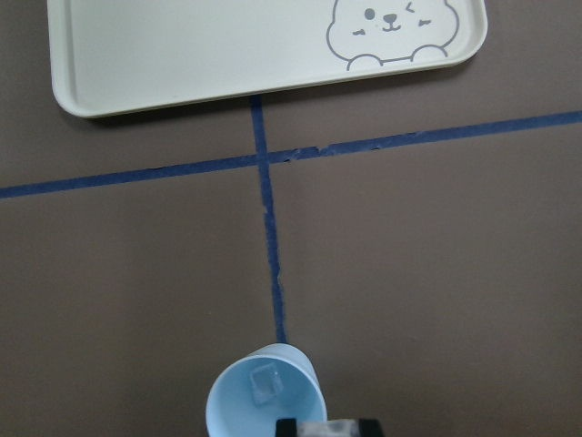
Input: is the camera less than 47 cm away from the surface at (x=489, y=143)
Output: Yes
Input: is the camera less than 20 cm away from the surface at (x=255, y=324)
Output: No
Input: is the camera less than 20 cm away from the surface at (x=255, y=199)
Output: No
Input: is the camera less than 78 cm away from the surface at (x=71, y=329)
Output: Yes
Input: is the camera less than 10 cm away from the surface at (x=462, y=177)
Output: No
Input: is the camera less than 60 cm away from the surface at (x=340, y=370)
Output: Yes
